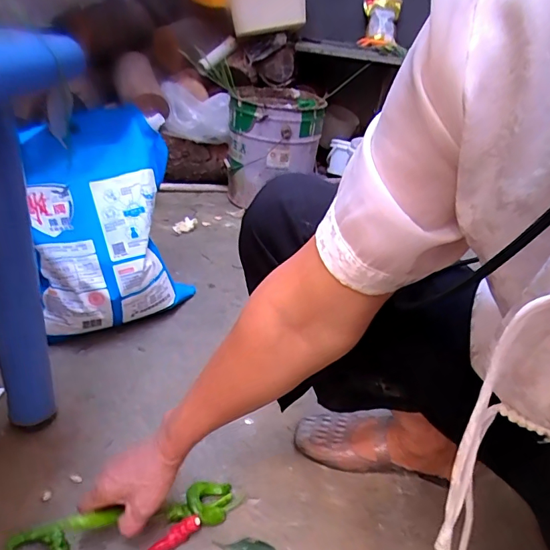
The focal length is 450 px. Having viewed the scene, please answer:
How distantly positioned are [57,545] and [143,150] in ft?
2.057

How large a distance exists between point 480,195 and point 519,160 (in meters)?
0.035

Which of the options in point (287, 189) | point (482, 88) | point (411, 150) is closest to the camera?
point (482, 88)

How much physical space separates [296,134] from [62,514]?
975 mm

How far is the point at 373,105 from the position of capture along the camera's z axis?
1.575 m

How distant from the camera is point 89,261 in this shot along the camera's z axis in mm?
737

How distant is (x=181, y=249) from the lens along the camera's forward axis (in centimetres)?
107.3

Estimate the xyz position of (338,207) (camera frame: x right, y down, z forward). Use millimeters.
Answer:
(45, -47, 313)

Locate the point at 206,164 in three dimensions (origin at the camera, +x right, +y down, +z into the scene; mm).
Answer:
(-208, -336, 1356)

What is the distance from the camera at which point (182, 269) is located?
1.002m

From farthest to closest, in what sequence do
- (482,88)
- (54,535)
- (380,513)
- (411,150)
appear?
(380,513) > (54,535) > (411,150) > (482,88)

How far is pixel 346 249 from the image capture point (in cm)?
30.5

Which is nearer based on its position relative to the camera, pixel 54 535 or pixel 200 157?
pixel 54 535

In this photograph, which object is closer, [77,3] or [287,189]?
[287,189]

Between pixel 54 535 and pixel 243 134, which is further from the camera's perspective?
pixel 243 134

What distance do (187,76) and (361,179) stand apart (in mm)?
1229

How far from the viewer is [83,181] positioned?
76.6 cm

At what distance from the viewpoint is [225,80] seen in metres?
1.171

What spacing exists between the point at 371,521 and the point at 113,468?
1.067 ft

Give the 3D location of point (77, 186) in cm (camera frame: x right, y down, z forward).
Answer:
(-33.6, -15.1, 76.0)

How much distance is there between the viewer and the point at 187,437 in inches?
17.59

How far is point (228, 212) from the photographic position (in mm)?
1316

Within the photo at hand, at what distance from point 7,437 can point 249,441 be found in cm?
33.2
